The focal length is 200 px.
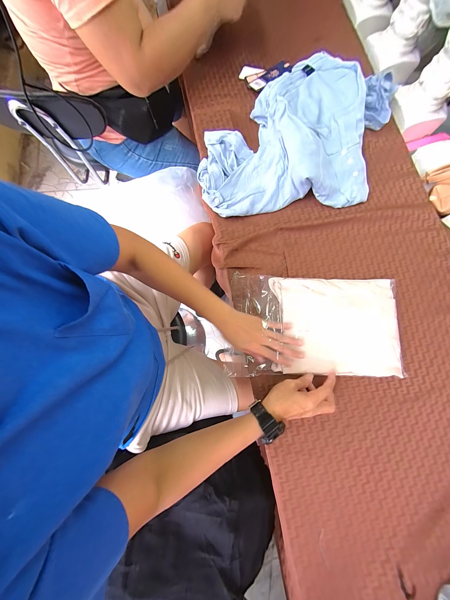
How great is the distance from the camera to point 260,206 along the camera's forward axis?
48.7 centimetres

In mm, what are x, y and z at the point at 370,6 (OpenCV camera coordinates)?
(456, -918, 626)

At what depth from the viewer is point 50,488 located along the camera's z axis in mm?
176

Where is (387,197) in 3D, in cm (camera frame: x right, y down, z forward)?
(41.4, -26.2, 51.2)

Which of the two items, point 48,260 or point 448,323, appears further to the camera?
point 448,323

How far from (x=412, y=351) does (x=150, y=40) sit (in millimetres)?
885

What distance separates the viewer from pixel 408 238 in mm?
492

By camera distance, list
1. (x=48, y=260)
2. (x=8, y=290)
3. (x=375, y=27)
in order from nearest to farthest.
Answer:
(x=8, y=290)
(x=48, y=260)
(x=375, y=27)

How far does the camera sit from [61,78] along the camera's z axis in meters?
0.50

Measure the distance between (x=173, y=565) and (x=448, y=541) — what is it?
505 mm

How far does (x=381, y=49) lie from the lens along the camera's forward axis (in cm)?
59.9

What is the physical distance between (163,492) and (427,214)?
79.6 centimetres

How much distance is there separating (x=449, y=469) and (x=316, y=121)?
0.82 meters

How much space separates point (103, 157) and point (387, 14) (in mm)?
1034

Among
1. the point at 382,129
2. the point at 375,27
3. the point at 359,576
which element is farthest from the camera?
the point at 375,27

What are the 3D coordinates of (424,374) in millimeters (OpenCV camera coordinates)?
(436, 164, 439)

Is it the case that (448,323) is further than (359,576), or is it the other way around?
(448,323)

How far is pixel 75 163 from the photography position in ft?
2.45

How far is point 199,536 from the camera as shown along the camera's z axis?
0.39 metres

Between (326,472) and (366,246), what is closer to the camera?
(326,472)

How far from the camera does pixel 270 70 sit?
1.726ft

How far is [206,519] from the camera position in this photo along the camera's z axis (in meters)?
0.40

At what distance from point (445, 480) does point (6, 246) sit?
31.15 inches
